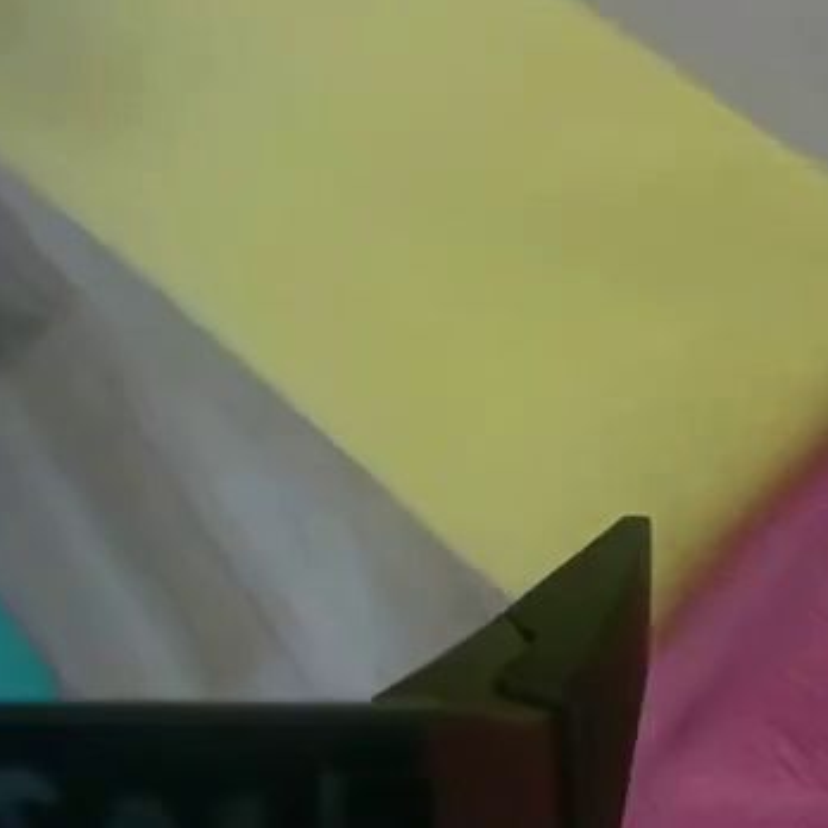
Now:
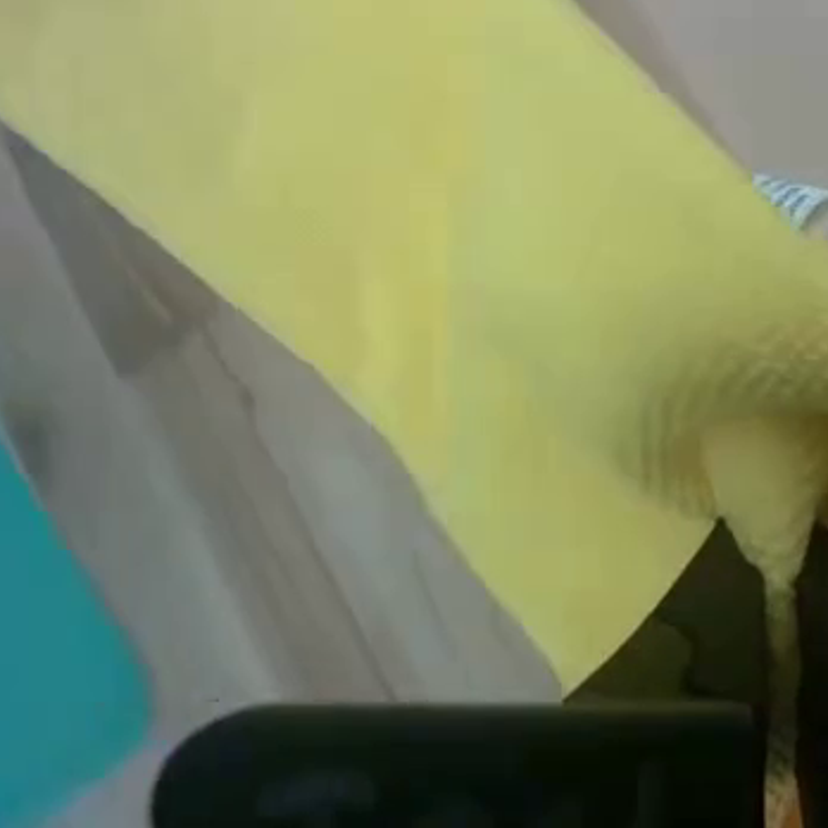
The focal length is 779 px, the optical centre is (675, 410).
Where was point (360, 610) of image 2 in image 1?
[245, 578]
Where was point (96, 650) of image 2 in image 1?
[0, 663]
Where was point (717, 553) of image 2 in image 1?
on the gripper
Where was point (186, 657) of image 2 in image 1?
[88, 655]
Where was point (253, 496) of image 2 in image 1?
[129, 478]
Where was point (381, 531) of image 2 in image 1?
[255, 493]
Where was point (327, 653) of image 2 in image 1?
[220, 627]
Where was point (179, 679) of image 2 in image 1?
[84, 678]
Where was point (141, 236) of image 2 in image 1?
out of view
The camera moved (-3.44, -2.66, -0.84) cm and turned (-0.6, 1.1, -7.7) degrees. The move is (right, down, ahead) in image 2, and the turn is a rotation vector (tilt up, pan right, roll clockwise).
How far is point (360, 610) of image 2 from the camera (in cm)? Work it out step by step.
Match in image 1: (245, 578)
Lens distortion: small
Without the rotation = (245, 578) rotated by (0.6, -1.1, 7.7) degrees = (208, 511)
Parallax in x = 208 − 360 = -152 px
Pixels from centre = 208 − 675 = -467 px
Depth = (focal length × move right − pixels from centre × move ahead) / parallax = (779 × (-3.44) − (-467) × (-0.84)) / (-152) = (-2679.76 − 392.28) / (-152) = -3072.04 / (-152) = 20.2 cm
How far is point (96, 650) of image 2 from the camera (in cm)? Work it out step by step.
Match in image 1: (0, 663)
Lens distortion: too large to triangulate
Estimated depth ≈ 22.0 cm
